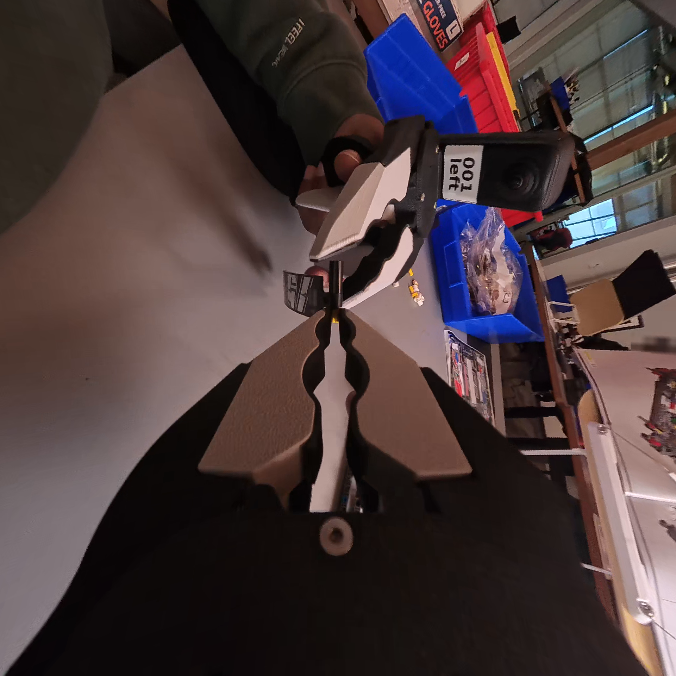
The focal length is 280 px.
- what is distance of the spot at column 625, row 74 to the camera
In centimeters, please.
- 470.7 cm
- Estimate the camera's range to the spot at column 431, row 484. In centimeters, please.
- 6.2 cm
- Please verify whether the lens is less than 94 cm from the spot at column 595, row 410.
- yep
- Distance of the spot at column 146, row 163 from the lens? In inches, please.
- 7.4 in
